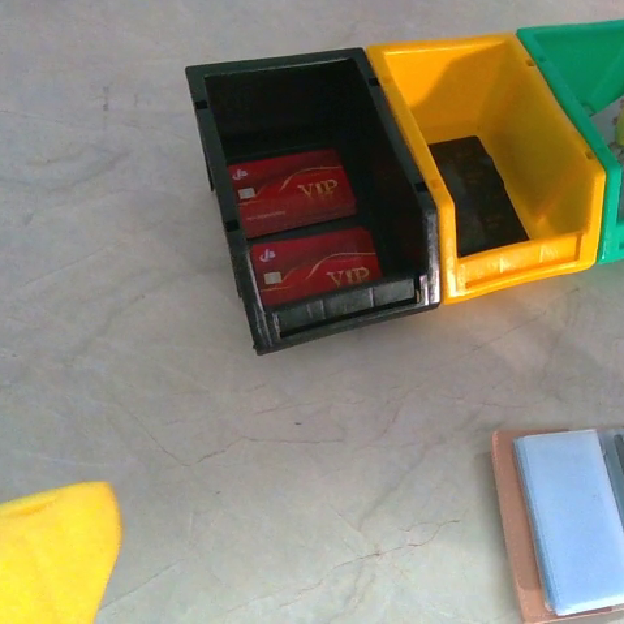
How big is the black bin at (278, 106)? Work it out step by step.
True size ≈ 18.2 cm
Opposite edges: (287, 58), (356, 325)
Apparent size = √((356 - 287)² + (325 - 58)²) = 276 px
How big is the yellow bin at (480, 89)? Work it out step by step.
True size ≈ 18.3 cm
Opposite edges: (463, 39), (537, 280)
Apparent size = √((537 - 463)² + (280 - 39)²) = 252 px
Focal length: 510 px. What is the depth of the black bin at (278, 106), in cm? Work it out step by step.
Distance = focal length · true size / apparent size = 510 · 18.2 / 276 = 33.6 cm
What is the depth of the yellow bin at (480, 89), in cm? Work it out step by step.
Distance = focal length · true size / apparent size = 510 · 18.3 / 252 = 37.0 cm
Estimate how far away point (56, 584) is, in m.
0.076
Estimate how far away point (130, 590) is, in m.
0.265
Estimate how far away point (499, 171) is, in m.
0.418
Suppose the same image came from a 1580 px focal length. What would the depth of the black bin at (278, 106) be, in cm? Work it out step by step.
Distance = focal length · true size / apparent size = 1580 · 18.2 / 276 = 104.2 cm
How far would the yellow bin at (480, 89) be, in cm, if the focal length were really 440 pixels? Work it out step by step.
Distance = focal length · true size / apparent size = 440 · 18.3 / 252 = 32.0 cm
